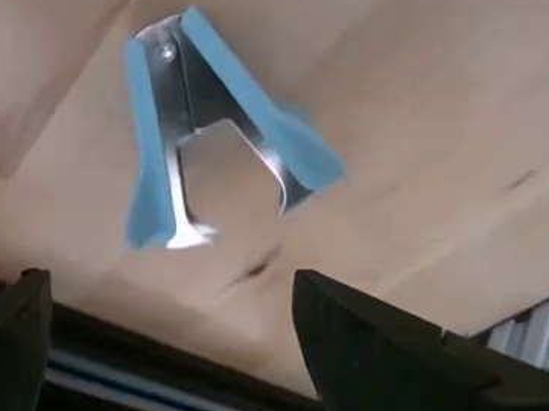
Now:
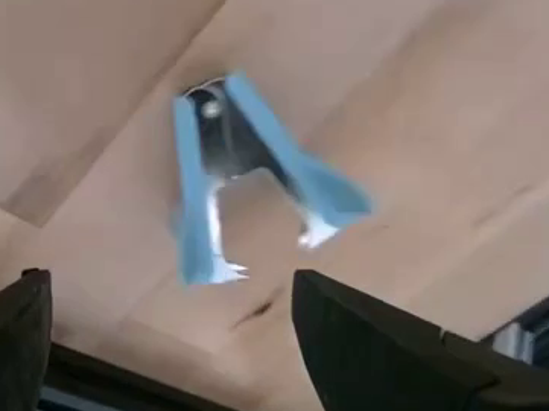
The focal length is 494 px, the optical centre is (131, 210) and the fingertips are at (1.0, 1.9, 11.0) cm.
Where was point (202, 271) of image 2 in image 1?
[161, 234]
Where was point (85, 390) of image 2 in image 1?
[73, 345]
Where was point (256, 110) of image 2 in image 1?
[217, 55]
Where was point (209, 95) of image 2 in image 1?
[162, 36]
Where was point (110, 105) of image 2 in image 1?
[61, 48]
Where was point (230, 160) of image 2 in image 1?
[192, 110]
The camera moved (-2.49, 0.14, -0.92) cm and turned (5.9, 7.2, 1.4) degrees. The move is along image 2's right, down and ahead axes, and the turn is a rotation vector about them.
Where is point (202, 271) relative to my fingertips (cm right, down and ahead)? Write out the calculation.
Same point in image 1: (161, 234)
Lens distortion: small
With the camera's turn undone = (161, 234) rotated by (-5.9, -7.2, -1.4) degrees = (100, 286)
Parallax in x = 100 - 202 = -102 px
Pixels from centre = 100 - 131 = -31 px
Depth = (focal length · move right - pixels from centre · move ahead) / parallax = (494 · (-2.49) - (-31) · (-0.92)) / (-102) = (-1230.06 - 28.52) / (-102) = -1258.58 / (-102) = 12.3 cm
Right of the camera = (x - centre x) · depth / focal length = (202 - 131) · 12.3 / 494 = 1.8 cm
Down from the camera = (y - centre y) · depth / focal length = (271 - 210) · 12.3 / 494 = 1.5 cm
From the fingertips = (right, down, depth) - fingertips = (1.8, 1.5, 12.3) - (1.0, 1.9, 11.0) = (0.8, -0.4, 1.3) cm
Between the fingers? maybe
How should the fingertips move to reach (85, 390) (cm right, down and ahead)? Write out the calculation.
Same point in image 1: (73, 345)
Lens distortion: small
With the camera's turn undone = (73, 345) rotated by (-5.9, -7.2, -1.4) degrees = (10, 408)
Parallax in x = 10 - 85 = -75 px
Pixels from centre = 10 - 131 = -121 px
Depth = (focal length · move right - pixels from centre · move ahead) / parallax = (494 · (-2.49) - (-121) · (-0.92)) / (-75) = (-1230.06 - 111.32) / (-75) = -1341.38 / (-75) = 17.9 cm
Right of the camera = (x - centre x) · depth / focal length = (85 - 131) · 17.9 / 494 = -1.7 cm
Down from the camera = (y - centre y) · depth / focal length = (390 - 210) · 17.9 / 494 = 6.5 cm
From the fingertips = (right, down, depth) - fingertips = (-1.7, 6.5, 17.9) - (1.0, 1.9, 11.0) = (-2.7, 4.6, 6.9) cm
Between the fingers? no
